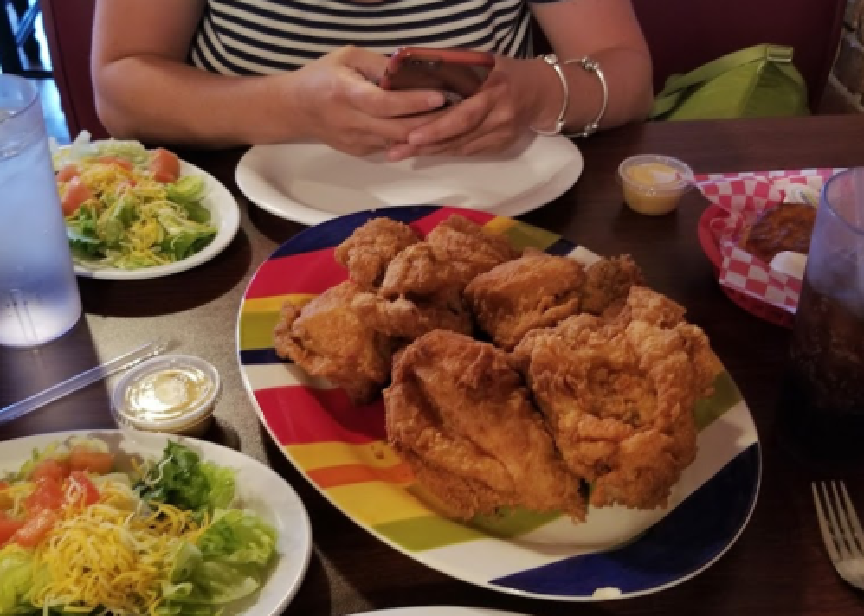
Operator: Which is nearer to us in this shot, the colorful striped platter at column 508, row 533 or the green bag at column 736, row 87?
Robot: The colorful striped platter
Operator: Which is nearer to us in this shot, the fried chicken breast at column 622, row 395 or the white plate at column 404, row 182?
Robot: The fried chicken breast
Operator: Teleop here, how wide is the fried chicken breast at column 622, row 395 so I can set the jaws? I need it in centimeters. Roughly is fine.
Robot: About 12 cm
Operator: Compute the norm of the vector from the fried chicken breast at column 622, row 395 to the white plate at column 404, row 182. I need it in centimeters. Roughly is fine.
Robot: About 35 cm
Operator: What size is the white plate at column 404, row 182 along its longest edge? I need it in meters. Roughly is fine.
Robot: About 0.26 m
